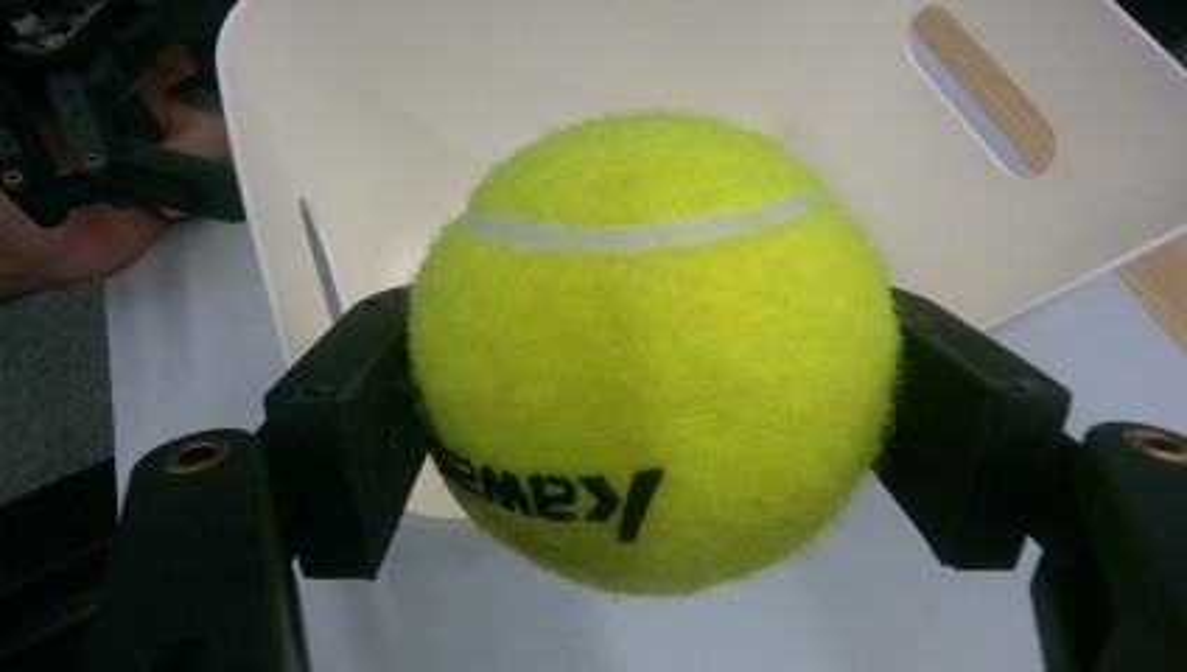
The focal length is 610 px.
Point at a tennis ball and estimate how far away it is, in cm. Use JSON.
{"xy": [653, 329], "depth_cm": 6.4}
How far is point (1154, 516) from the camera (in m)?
0.056
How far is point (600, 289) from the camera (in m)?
0.065
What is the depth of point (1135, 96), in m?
0.187
